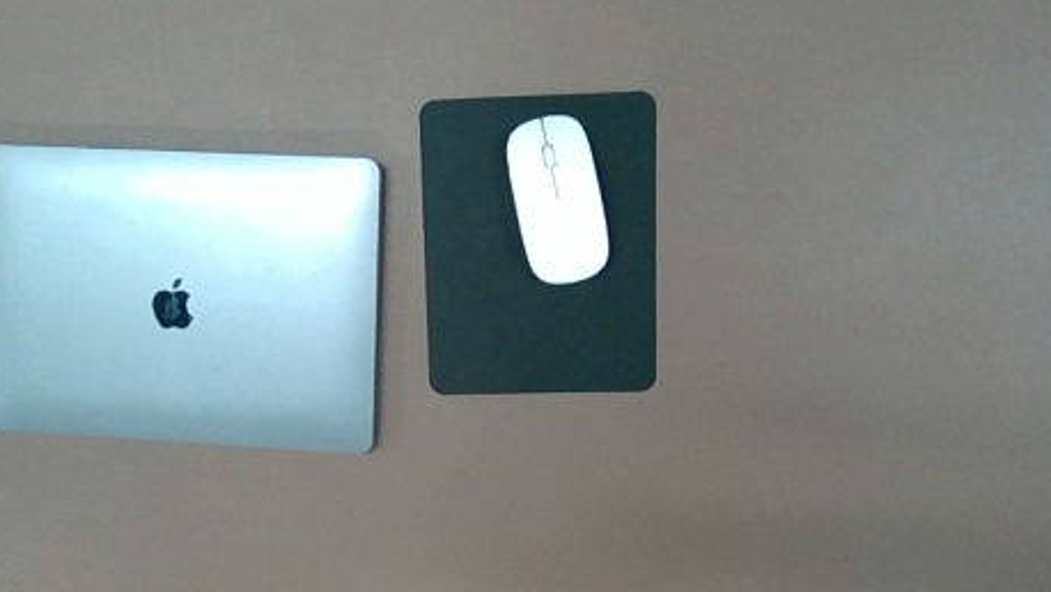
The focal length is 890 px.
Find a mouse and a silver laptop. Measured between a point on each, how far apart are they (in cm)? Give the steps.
Mouse: at (551, 159), depth ≈ 59.9 cm
Silver laptop: at (173, 297), depth ≈ 65.0 cm
Gap across the image ≈ 28.7 cm
Depth gap = 65.0 - 59.9 = 5.1 cm
Straight-line distance = sqrt(gap across the image^2 + depth gap^2) = sqrt(28.7^2 + 5.1^2) = 29.1 cm
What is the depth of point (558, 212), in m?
0.60
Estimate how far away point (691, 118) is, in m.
0.61
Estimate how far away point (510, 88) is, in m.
0.62
